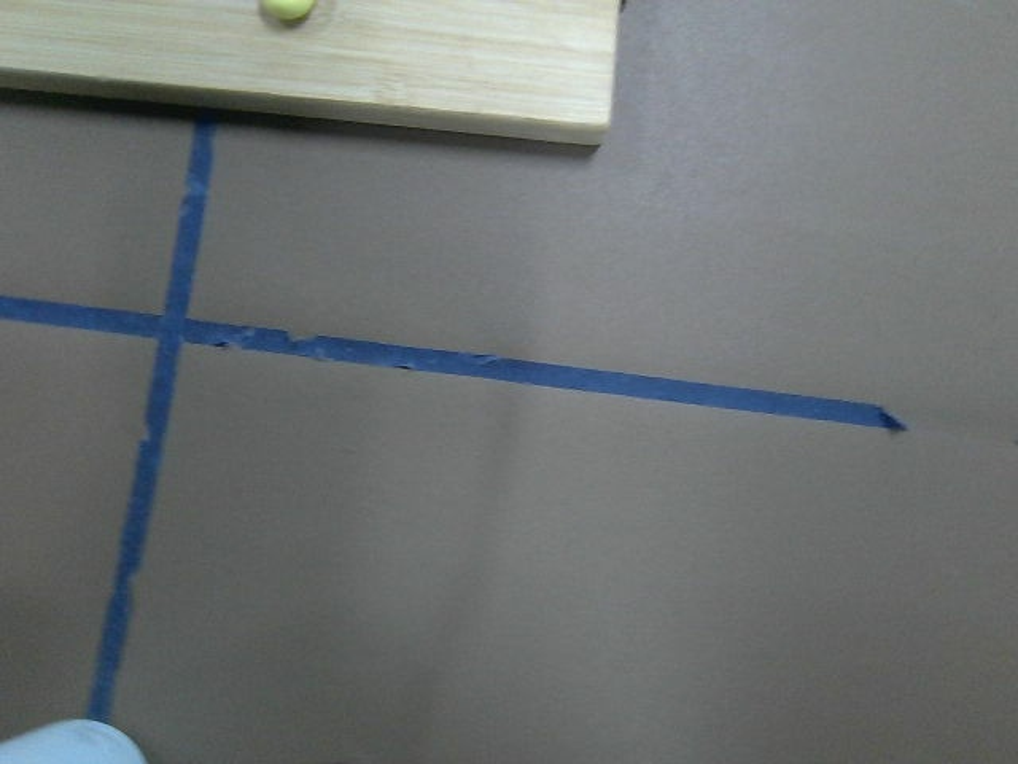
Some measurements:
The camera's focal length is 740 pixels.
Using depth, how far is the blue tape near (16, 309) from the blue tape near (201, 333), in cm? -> 7.7 centimeters
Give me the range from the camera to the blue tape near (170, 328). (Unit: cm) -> 31.1 centimeters
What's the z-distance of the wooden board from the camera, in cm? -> 31.8 centimeters
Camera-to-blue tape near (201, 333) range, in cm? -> 31.2 centimeters
